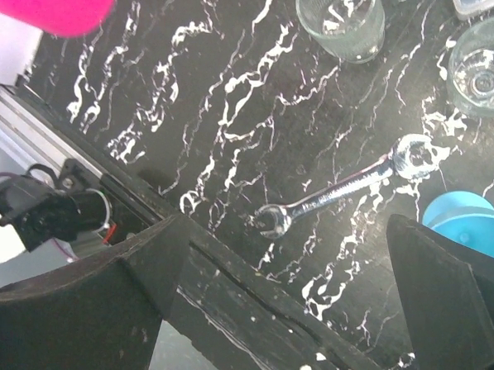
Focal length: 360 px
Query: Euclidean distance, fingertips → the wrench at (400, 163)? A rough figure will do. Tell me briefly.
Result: 267 millimetres away.
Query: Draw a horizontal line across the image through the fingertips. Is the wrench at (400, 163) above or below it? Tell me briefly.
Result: In the image, the wrench at (400, 163) is above the fingertips.
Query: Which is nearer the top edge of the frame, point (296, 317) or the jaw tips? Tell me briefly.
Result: The jaw tips are closer to the top edge than point (296, 317).
